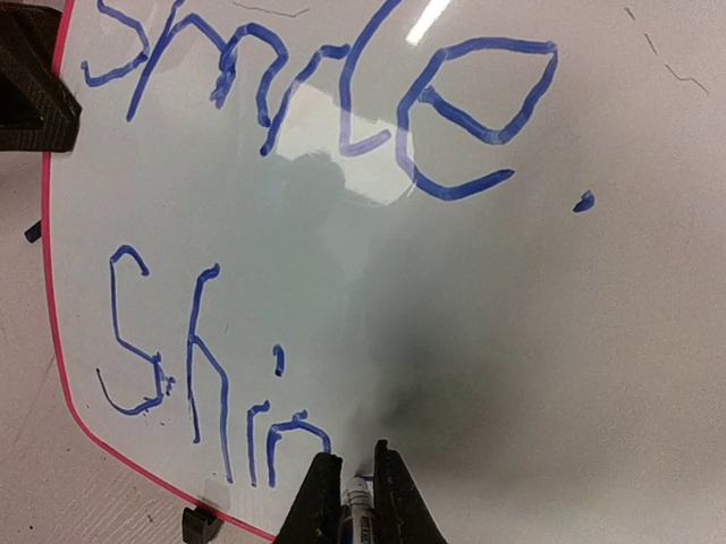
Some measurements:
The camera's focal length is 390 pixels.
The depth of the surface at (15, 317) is 24.5 centimeters.
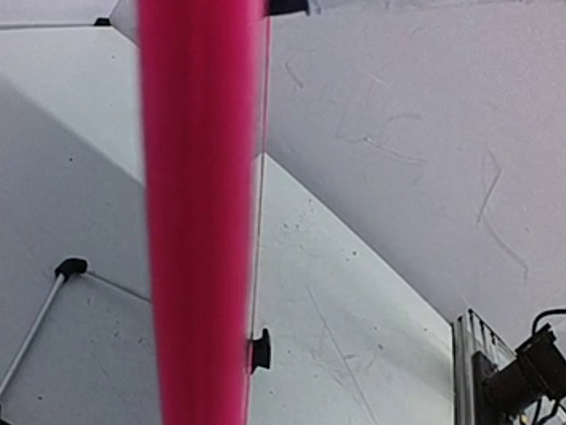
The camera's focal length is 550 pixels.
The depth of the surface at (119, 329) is 36.5 centimeters.
